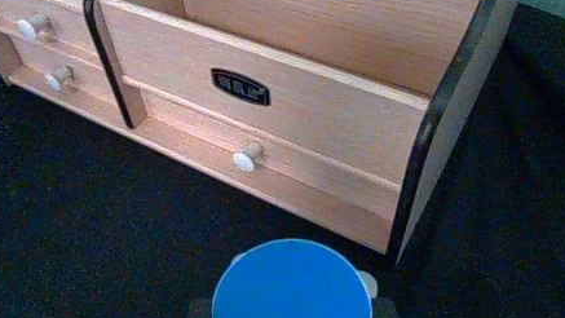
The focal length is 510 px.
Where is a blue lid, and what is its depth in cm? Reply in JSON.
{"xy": [292, 305], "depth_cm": 14.4}
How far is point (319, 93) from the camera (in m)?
0.201
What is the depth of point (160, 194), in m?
0.274
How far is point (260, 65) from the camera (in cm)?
20.8
